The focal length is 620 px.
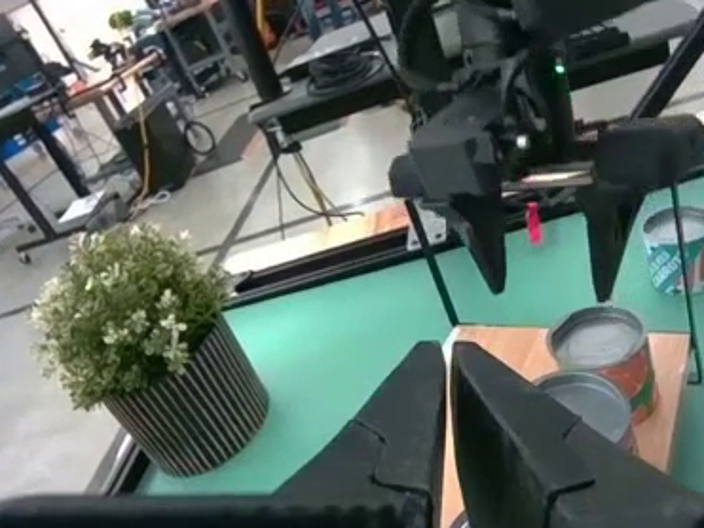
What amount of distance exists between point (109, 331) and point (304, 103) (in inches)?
27.39

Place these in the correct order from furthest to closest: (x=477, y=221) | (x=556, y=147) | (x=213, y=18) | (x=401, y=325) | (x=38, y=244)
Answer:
1. (x=213, y=18)
2. (x=38, y=244)
3. (x=401, y=325)
4. (x=477, y=221)
5. (x=556, y=147)

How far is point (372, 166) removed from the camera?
127.66 inches

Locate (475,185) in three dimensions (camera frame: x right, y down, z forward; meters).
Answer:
(0.064, -0.041, 0.314)

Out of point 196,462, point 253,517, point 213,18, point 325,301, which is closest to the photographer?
point 253,517

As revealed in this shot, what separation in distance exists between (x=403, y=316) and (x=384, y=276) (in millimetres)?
95

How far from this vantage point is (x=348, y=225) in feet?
2.999

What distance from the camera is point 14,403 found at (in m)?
2.821

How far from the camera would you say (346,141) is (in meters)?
3.698

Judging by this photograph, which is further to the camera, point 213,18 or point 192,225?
point 213,18

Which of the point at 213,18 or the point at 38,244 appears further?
the point at 213,18

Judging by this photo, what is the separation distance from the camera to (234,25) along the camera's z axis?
3.706 ft

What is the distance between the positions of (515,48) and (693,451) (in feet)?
0.971

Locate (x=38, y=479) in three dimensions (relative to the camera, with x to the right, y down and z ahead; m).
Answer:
(-1.116, 0.771, 2.265)

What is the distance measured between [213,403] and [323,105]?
66.3cm

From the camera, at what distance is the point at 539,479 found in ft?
0.196

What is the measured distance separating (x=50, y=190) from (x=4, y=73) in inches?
48.00

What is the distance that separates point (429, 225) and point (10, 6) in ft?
17.182

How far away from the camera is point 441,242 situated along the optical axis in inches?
29.68

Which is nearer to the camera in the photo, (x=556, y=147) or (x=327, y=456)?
(x=327, y=456)

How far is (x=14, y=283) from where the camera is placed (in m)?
4.192

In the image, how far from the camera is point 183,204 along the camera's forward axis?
4.220 meters

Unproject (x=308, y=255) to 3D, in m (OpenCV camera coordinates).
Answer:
(-0.059, -0.012, 0.870)
